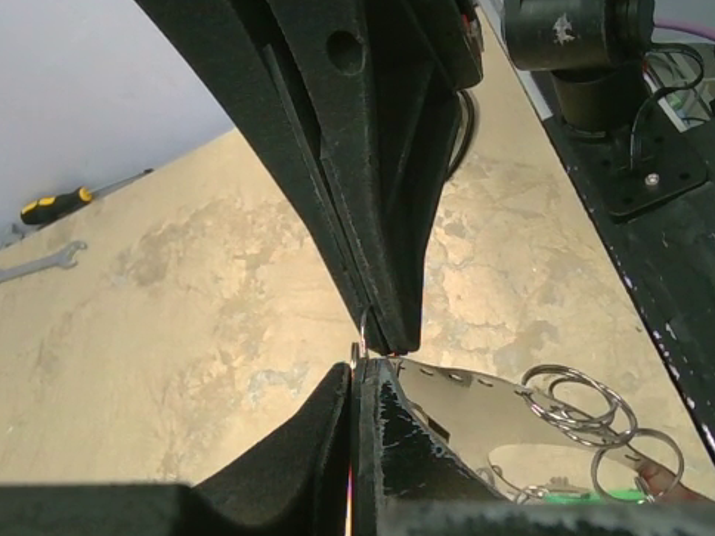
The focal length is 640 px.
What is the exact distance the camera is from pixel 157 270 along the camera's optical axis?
652 mm

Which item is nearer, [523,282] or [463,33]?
[463,33]

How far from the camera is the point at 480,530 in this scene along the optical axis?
0.03 m

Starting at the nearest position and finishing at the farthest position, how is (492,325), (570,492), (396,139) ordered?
(396,139)
(570,492)
(492,325)

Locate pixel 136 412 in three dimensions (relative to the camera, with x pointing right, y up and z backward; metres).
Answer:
(-0.187, -0.123, -0.551)

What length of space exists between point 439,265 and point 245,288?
0.611 feet

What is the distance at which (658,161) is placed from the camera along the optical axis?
0.44 metres

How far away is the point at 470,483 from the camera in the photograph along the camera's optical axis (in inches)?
3.13

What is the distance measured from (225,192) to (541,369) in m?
0.40

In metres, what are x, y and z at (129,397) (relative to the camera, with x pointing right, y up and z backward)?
(-0.199, -0.114, -0.568)

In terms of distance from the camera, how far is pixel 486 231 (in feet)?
1.59

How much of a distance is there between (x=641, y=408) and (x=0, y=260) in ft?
2.53

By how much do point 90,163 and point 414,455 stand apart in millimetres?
824

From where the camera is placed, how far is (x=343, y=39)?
0.14m

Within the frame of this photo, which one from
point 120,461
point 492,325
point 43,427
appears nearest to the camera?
point 492,325

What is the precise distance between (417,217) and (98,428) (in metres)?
0.48

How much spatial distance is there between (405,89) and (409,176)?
0.02 meters

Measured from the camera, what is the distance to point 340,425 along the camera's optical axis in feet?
0.35

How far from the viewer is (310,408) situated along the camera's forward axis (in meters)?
0.12

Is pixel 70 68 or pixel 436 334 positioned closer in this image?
pixel 436 334

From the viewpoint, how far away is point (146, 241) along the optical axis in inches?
27.20

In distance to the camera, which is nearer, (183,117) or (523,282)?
(523,282)

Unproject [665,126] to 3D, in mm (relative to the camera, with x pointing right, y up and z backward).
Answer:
(225, 103, -448)
